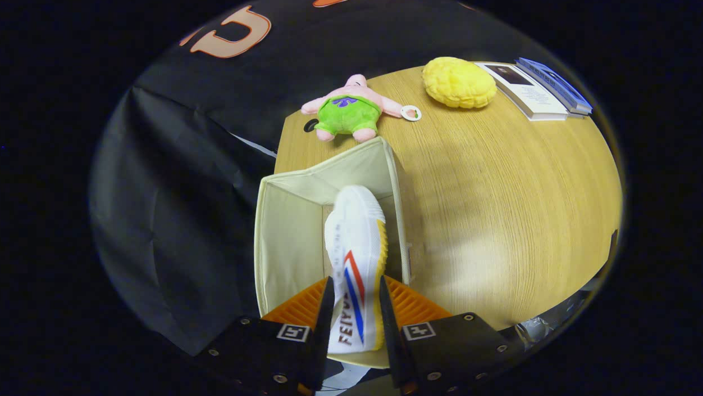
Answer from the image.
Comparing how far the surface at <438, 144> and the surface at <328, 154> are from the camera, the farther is the surface at <328, 154>.
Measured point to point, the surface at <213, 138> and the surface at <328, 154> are 70 cm apart.
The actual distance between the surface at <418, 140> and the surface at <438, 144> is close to 4 cm.
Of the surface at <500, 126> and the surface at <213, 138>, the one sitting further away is the surface at <213, 138>.
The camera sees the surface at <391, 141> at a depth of 33 cm.
